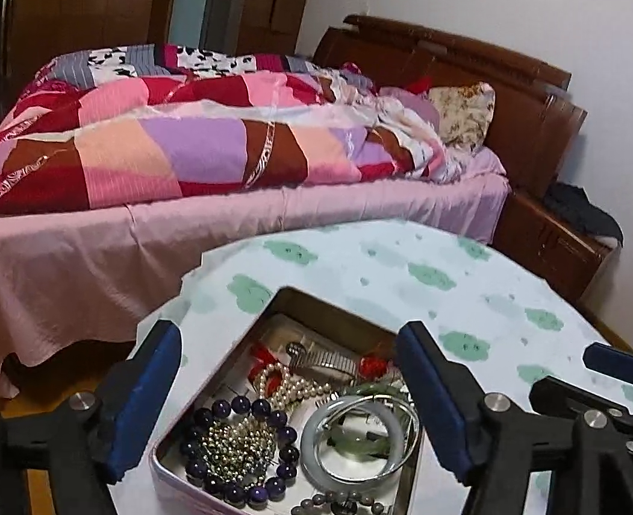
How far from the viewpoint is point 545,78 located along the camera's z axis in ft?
4.414

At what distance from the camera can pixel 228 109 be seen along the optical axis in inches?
37.95

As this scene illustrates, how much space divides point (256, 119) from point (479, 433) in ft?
3.207

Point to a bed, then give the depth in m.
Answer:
(224,211), 0.783 m

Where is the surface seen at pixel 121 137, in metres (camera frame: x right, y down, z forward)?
(-0.414, -0.251, 0.682)

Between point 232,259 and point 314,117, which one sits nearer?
point 232,259

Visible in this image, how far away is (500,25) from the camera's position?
61.34 inches

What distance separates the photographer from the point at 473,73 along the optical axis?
5.313ft

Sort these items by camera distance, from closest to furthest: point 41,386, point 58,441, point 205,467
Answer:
point 58,441 < point 205,467 < point 41,386

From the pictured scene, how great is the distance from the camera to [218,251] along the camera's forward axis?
456 millimetres

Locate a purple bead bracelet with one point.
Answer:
(203,417)

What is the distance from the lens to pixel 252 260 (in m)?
0.402

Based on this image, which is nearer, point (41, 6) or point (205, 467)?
point (205, 467)

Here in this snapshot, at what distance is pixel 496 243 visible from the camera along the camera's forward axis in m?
1.516

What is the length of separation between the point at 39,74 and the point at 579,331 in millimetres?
2031

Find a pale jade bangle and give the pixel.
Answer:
[359, 441]

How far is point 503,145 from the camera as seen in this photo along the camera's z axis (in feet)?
4.965

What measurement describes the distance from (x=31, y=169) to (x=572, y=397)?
83.6 centimetres

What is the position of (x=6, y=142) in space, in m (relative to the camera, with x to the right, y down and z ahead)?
(-0.704, -0.251, 0.594)

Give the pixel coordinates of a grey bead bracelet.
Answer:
(341, 510)

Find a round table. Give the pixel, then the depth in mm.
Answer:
(405, 272), 461 mm

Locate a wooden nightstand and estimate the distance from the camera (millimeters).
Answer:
(555, 242), 1281 millimeters

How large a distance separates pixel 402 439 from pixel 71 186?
69.8 cm
